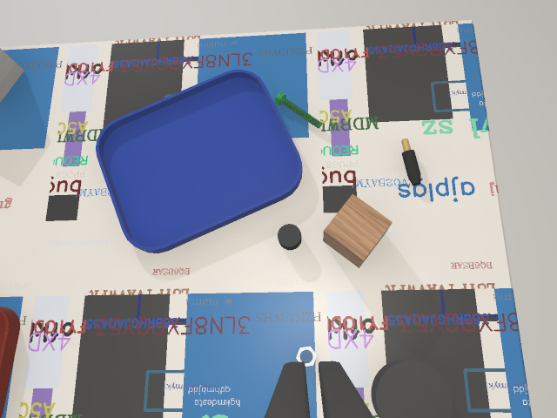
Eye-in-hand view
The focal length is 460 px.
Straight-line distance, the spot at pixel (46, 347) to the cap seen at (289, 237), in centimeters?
19.8cm
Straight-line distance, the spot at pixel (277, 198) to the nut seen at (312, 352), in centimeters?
11.4cm
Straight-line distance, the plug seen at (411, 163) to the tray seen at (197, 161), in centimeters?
16.7cm
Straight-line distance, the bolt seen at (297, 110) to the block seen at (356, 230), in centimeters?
11.7cm
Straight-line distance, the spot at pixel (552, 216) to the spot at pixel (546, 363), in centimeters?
37.4cm
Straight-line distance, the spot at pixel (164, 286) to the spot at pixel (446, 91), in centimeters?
27.2cm
